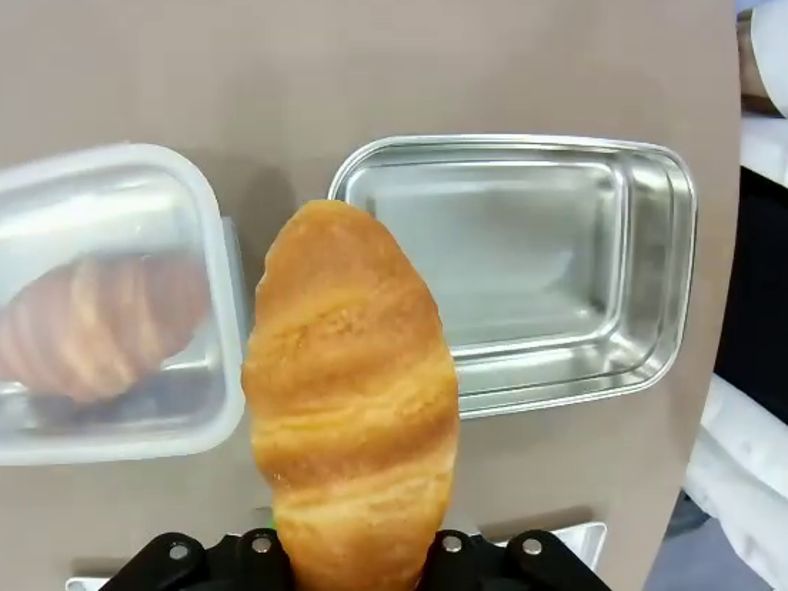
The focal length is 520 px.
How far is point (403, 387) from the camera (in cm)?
10.0
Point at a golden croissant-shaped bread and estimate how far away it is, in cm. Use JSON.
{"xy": [349, 371], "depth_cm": 9.8}
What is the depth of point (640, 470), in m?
0.339
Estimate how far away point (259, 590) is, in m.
0.088
